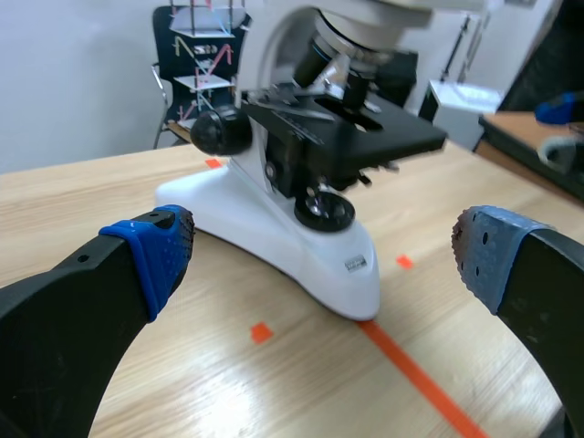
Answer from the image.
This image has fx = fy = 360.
> Would the spot at pixel (142, 91) be more than 3 m from the camera in this shot?
no
> Tell me how far into the scene the spot at pixel (543, 421) sits, measured from the camera. Tell me briefly.
0.3 m, roughly.
> Of the spot at pixel (208, 91) and the spot at pixel (346, 409), which sits deeper in the scene? Tell me briefly.
The spot at pixel (208, 91) is the farther one.
